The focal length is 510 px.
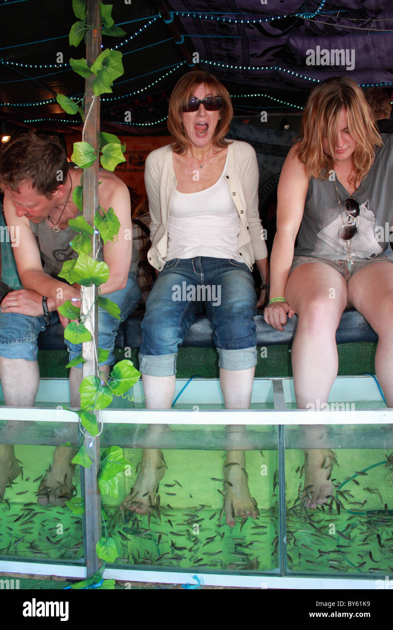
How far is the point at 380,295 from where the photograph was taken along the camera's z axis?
156 cm

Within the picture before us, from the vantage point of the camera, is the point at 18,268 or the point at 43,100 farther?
the point at 43,100

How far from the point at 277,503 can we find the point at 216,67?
2.41m

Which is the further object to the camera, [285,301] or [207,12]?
[207,12]

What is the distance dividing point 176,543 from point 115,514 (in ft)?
0.60

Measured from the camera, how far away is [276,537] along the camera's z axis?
1.32 metres

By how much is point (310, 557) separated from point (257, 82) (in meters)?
2.68

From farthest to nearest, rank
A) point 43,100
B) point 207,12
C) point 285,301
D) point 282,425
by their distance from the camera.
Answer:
point 43,100 > point 207,12 > point 285,301 > point 282,425

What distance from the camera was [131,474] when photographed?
139cm

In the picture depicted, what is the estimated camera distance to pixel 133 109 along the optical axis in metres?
3.61

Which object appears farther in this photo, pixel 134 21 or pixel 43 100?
pixel 43 100

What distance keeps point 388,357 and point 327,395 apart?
21 cm

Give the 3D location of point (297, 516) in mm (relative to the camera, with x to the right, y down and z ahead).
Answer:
(265, 528, 1339)

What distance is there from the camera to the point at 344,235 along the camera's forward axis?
1.79 metres

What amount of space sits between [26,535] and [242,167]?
1483 millimetres

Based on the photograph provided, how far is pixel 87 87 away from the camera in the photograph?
1.30m

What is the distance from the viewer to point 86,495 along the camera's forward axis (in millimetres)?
1324

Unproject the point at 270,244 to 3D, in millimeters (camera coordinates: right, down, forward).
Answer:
(408, -390, 2807)

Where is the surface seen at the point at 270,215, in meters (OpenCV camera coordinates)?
(0.41, -0.55, 2.83)

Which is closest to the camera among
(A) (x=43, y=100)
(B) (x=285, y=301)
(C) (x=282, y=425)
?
(C) (x=282, y=425)

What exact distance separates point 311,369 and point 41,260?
155 cm

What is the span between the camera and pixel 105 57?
50.0 inches

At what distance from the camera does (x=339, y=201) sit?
5.89ft
